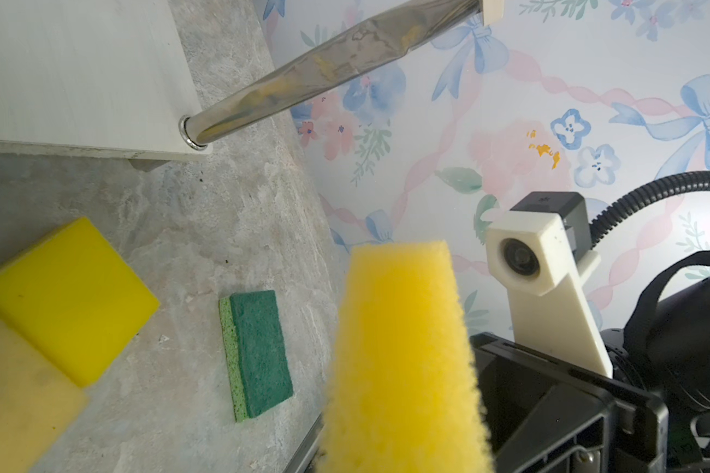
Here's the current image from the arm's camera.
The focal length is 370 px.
Should the TCP slide left or right to align with the dark green sponge seen at <255, 349>?
Answer:
left
In the direction the gripper is pointing, how far off is the dark green sponge seen at <255, 349> in cm?
Answer:
about 22.1 cm
What is the lateral distance, with direction, from the gripper tips to the metal post seen at <383, 38> in cm?
Answer:
1.0 cm left
How far are the gripper fingertips from the orange-yellow sponge seen at <404, 463> in cm?
Answer:
about 2.8 cm
Give the up/down error between the gripper's forward axis and the metal post seen at <383, 38>, measured in the wrist camera view. Use cm.
Answer:
6.6 cm up
